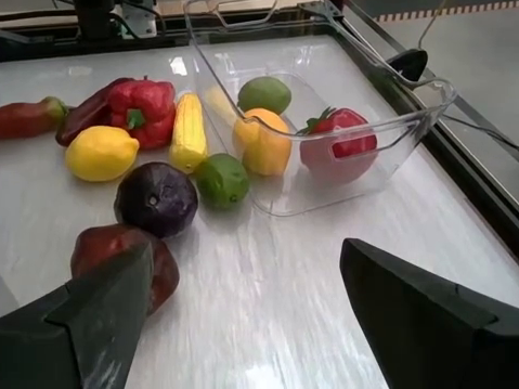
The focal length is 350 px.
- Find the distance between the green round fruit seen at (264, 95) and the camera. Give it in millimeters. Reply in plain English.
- From the viewpoint of this photo, the green round fruit seen at (264, 95) is 396mm away.
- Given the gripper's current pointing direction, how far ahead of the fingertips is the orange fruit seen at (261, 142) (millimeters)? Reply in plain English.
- Counting only the direction the gripper points, the orange fruit seen at (261, 142) is ahead of the jaw tips by 209mm.
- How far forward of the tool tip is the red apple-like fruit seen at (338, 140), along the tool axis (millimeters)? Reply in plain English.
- The forward offset of the red apple-like fruit seen at (338, 140) from the gripper's fingertips along the approach axis is 165mm.
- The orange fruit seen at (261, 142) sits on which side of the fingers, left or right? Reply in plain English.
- To bring the tool in line with the orange fruit seen at (261, 142), nudge it right.
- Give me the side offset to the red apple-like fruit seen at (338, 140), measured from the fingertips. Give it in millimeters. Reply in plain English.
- I need to move sideways to line up with the red apple-like fruit seen at (338, 140), and the move is 83mm to the right.
